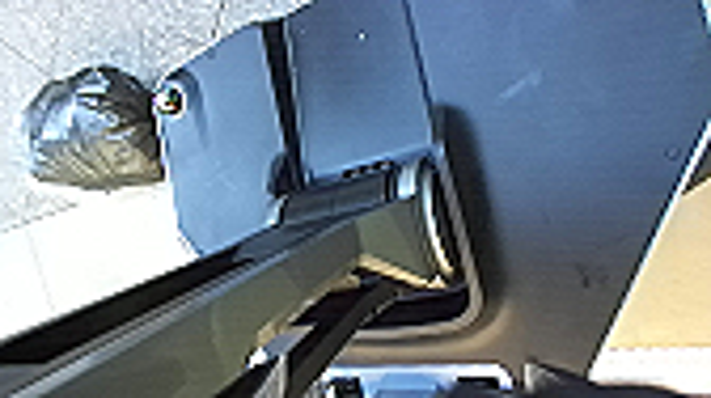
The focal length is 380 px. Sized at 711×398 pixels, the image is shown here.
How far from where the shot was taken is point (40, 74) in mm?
1158

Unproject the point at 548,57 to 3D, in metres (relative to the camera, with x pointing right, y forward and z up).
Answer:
(0.180, 0.357, 0.133)

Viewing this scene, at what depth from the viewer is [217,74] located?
21.19 inches

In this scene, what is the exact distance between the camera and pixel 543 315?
36.1cm

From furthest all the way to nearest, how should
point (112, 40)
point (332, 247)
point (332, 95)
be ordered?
point (112, 40) → point (332, 95) → point (332, 247)

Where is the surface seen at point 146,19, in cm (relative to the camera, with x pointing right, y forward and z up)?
(-50.4, 92.2, 43.5)

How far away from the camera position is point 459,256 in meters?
0.355

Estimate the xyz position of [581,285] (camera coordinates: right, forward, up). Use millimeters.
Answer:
(207, 348, -79)

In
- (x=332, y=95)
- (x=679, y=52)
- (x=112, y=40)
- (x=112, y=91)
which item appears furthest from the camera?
(x=112, y=40)

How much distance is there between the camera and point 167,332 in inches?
5.12

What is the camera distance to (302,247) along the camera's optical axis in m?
0.210

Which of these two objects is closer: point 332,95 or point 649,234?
point 649,234

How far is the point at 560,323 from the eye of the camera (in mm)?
356

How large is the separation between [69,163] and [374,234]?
0.758 meters

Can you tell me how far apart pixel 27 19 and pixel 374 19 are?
126.3 cm

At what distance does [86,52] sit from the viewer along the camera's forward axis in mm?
1050

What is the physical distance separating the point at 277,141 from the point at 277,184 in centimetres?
5.6

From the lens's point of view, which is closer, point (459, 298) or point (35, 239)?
point (459, 298)

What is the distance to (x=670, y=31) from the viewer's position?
1.034 feet

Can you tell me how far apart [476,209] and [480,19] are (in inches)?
7.44

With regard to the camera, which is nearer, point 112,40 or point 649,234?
point 649,234

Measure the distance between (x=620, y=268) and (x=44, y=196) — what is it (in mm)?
1396

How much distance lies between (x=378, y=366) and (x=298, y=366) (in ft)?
0.819
